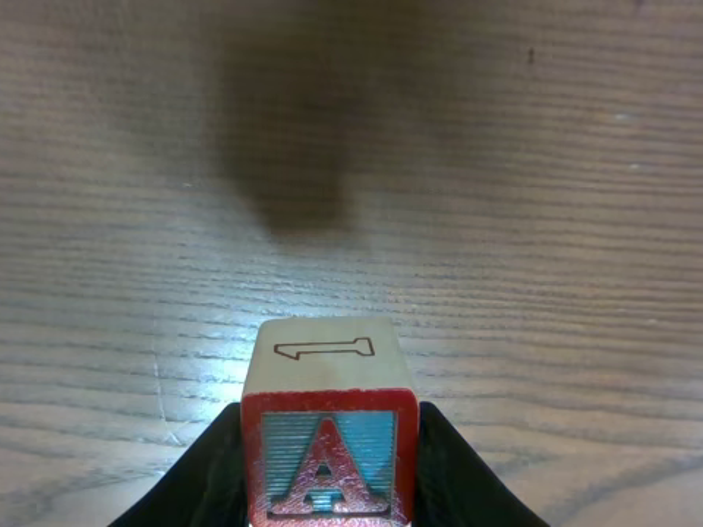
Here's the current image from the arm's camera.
Tell me the distance between the camera and the spot at pixel <13, 28>. (in meters)
0.130 m
Camera-to-spot at pixel <611, 479> range, in meters?
0.197 m
How far away does the spot at pixel <349, 46> sit from the point where this was shot, in meters?
0.146 m
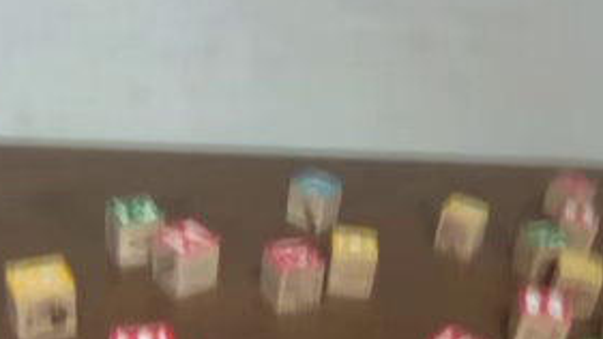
Tell me the distance between the camera and the spot at pixel <56, 65>. (in meters)
0.579 m
Camera-to-spot at pixel <166, 131> range, in meters?
0.618 m
How far away does the spot at pixel <395, 121> sit from the point where this was shot, in meters?
0.656 m
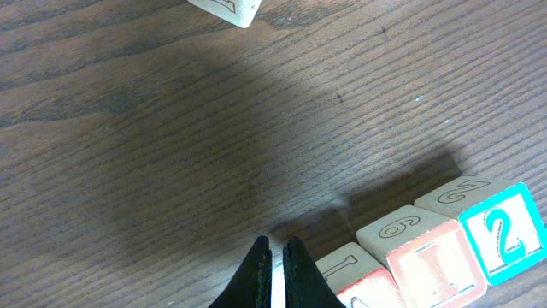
Tell me the distance between the camera and the spot at pixel <391, 187>. (in meters)
0.128 m
Camera-to-spot at pixel <152, 128> range, in meters?
0.119 m
How far away does the spot at pixel <299, 187> sit from the point where this was shot, in meters?
0.124 m
